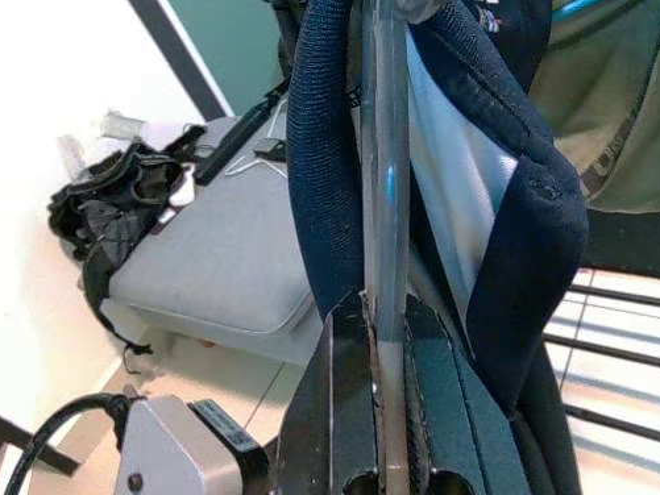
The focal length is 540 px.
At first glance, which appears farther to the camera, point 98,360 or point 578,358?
point 98,360

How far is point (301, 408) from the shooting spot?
2.96 inches

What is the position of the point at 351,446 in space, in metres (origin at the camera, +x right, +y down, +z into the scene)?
(0.003, 0.025, 0.068)

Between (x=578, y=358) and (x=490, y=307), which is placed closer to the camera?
(x=490, y=307)

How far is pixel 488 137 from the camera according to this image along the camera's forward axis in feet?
0.381

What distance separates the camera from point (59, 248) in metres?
1.172

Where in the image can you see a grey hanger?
(386, 190)

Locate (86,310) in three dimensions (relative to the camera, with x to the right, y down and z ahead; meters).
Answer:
(-0.574, 0.147, 1.255)

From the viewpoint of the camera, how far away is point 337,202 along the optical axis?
0.118 meters

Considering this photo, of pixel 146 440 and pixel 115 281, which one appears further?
pixel 115 281

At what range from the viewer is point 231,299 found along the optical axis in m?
0.898

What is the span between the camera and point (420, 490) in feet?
0.221

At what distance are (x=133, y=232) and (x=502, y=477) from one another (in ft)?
3.664

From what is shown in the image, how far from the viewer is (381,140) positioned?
3.48 inches

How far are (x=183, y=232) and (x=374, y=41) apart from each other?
1034 mm

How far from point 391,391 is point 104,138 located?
46.04 inches

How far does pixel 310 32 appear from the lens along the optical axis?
0.107 m

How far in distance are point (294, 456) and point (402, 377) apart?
0.069 feet
